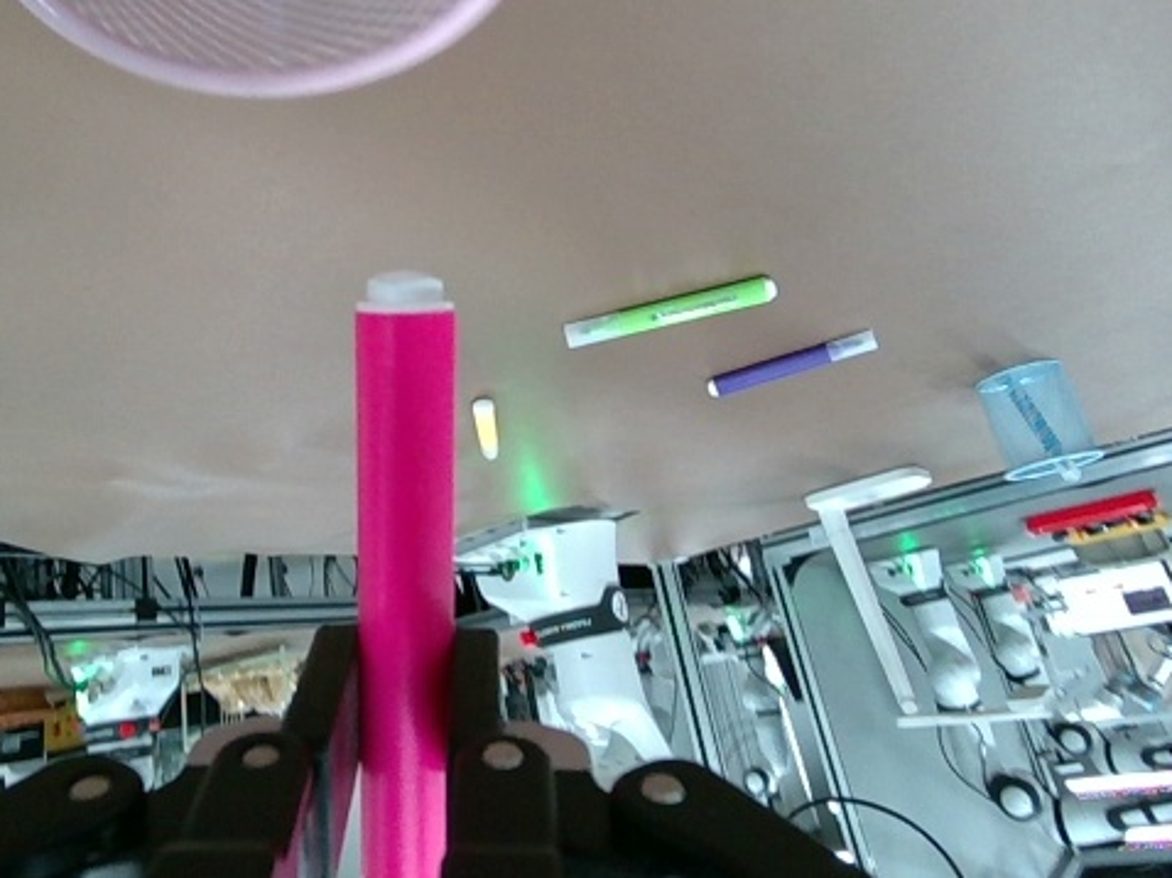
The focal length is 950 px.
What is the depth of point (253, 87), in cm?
18.5
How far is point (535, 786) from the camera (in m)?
0.111
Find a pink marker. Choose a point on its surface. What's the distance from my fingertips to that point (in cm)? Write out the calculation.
Where the fingertips would meet: pixel (404, 681), depth ≈ 16.4 cm
Pink marker: pixel (403, 317), depth ≈ 13.8 cm
Ahead = object depth − fingertip depth = 13.8 − 16.4 = -2.6 cm
Right of the fingertips ≈ 0.2 cm
Down from the fingertips ≈ -6.3 cm
Distance = √(ahead² + right² + down²) = √((-2.6)² + 0.2² + (-6.3)²) = 6.8 cm
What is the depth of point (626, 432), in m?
0.869
